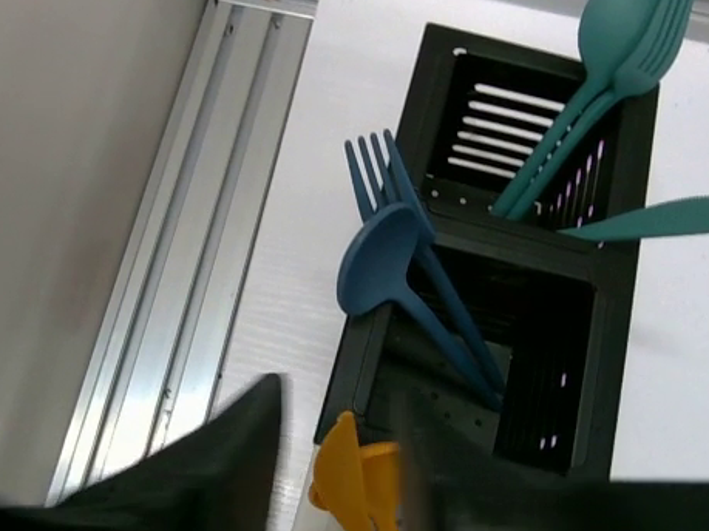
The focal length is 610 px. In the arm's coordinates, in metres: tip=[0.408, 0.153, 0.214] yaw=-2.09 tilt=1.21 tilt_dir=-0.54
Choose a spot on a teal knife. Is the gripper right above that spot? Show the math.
Teal knife: pixel (671, 219)
Spot straight below the gripper: (335, 409)
Offset right in the image ≈ 0.118 m
Offset up in the image ≈ 0.073 m
Image right, in the arm's axes = (cos(yaw), sin(yaw)) = (cos(-2.09), sin(-2.09)) = (-0.496, -0.868)
Image up, in the arm's axes = (-sin(yaw), cos(yaw)) = (0.868, -0.496)
Move = offset right × image right + offset up × image up = 0.118 × (-0.496, -0.868) + 0.073 × (0.868, -0.496) = (0.005, -0.139) m
Goal = tip + move = (0.408, 0.153) + (0.005, -0.139) = (0.413, 0.014) m
Distance to move = √(0.005² + (-0.139)²) = 0.139 m
Lined up (within 0.02 m)? 0.139 ≥ 0.02, so no
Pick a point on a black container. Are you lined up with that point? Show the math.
Black container: pixel (609, 335)
Spot straight below the gripper: (335, 409)
Offset right in the image ≈ 0.104 m
Offset up in the image ≈ 0.038 m
Image right, in the arm's axes = (cos(yaw), sin(yaw)) = (cos(-2.09), sin(-2.09)) = (-0.496, -0.868)
Image up, in the arm's axes = (-sin(yaw), cos(yaw)) = (0.868, -0.496)
Move = offset right × image right + offset up × image up = 0.104 × (-0.496, -0.868) + 0.038 × (0.868, -0.496) = (-0.019, -0.109) m
Goal = tip + move = (0.408, 0.153) + (-0.019, -0.109) = (0.389, 0.044) m
Distance to move = √((-0.019)² + (-0.109)²) = 0.111 m
Lined up (within 0.02 m)? 0.111 ≥ 0.02, so no
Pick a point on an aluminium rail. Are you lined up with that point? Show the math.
Aluminium rail: pixel (200, 258)
Spot straight below the gripper: (335, 409)
Offset right in the image ≈ -0.086 m
Offset up in the image ≈ 0.130 m
Image right, in the arm's axes = (cos(yaw), sin(yaw)) = (cos(-2.09), sin(-2.09)) = (-0.496, -0.868)
Image up, in the arm's axes = (-sin(yaw), cos(yaw)) = (0.868, -0.496)
Move = offset right × image right + offset up × image up = -0.086 × (-0.496, -0.868) + 0.130 × (0.868, -0.496) = (0.155, 0.010) m
Goal = tip + move = (0.408, 0.153) + (0.155, 0.010) = (0.563, 0.163) m
Distance to move = √(0.155² + 0.010²) = 0.155 m
Lined up (within 0.02 m)? 0.155 ≥ 0.02, so no
